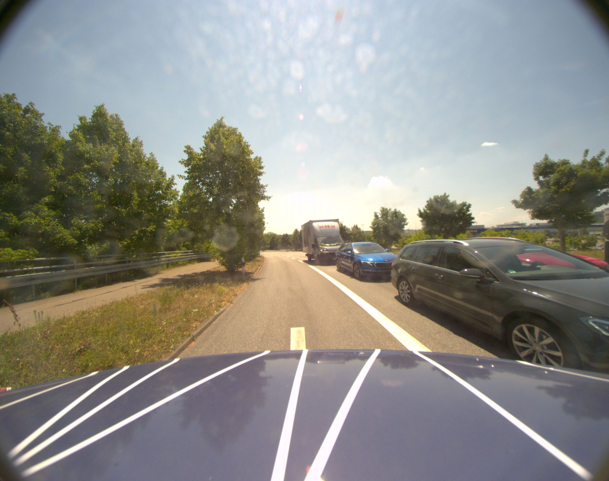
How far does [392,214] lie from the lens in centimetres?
4080

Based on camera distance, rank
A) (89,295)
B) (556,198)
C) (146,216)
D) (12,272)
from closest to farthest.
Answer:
(12,272), (89,295), (146,216), (556,198)

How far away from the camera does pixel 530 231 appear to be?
36212 millimetres

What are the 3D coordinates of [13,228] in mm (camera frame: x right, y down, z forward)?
(-8496, -417, 6214)

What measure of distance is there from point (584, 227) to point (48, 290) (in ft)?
136

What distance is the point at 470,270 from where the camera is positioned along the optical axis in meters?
4.77

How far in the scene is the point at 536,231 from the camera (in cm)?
3583

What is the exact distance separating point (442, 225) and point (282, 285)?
31441mm

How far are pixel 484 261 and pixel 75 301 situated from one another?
10.4 meters

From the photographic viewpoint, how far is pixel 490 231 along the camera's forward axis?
40529mm

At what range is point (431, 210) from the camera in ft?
108

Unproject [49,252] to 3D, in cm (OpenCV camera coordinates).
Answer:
(-935, 34, 781)

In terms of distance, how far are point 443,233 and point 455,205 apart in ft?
19.9

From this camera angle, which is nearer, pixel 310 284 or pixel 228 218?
pixel 310 284

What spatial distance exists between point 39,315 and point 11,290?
1632mm

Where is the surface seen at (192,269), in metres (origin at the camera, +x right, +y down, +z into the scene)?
(-7.86, 1.85, 14.87)

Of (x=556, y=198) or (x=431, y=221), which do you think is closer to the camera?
(x=556, y=198)

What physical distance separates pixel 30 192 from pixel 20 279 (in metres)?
3.54

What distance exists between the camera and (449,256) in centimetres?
369

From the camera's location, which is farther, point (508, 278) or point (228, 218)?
point (228, 218)

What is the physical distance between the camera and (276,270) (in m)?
13.8

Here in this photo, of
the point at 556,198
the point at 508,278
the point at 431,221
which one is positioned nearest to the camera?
the point at 508,278

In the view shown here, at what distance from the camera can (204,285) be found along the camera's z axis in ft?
28.5
